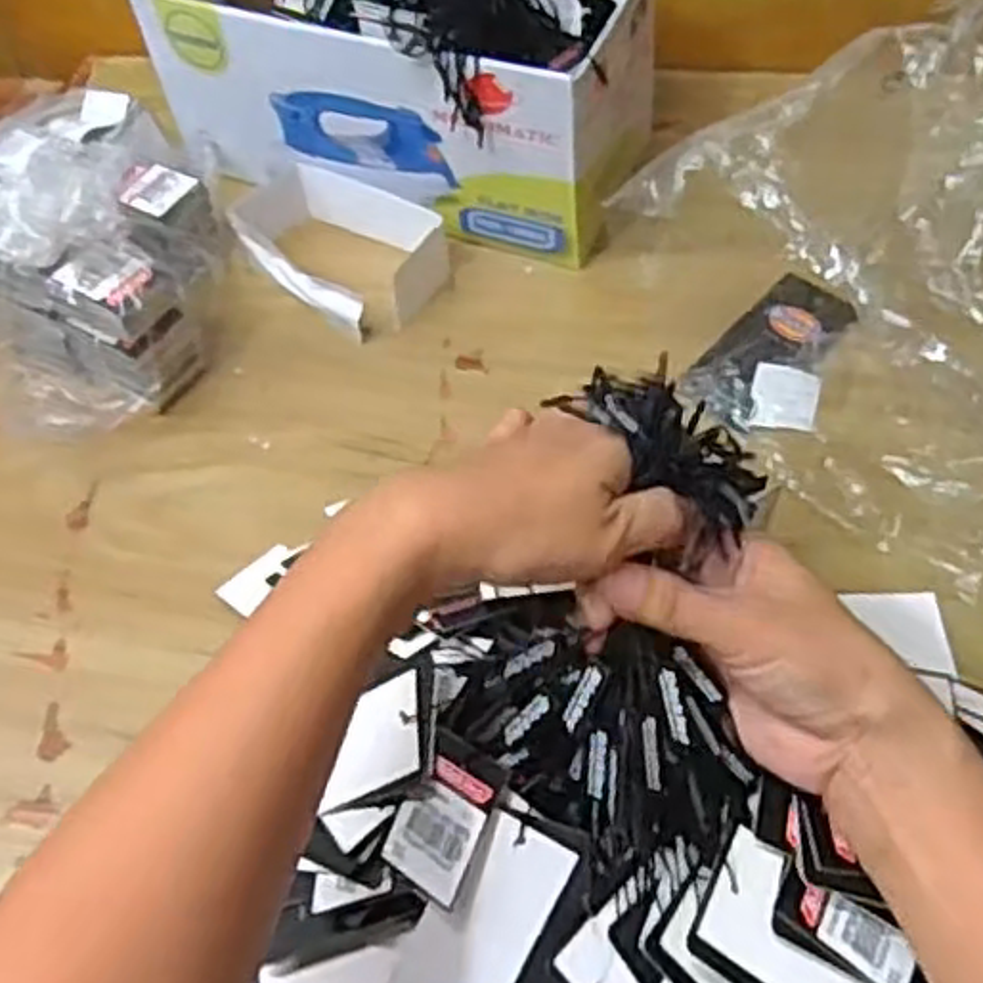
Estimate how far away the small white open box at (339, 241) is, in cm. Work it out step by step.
Endpoints: (251, 188), (431, 302)
Actual size ≈ 12.1 cm
Size in pixels = sqrt((431 - 251)^2 + (302 - 188)^2) = 213 px
Focal length ≈ 1130 px
Depth = focal length * actual size / size in pixels = 1130 * 12.1 / 213 = 64.2 cm
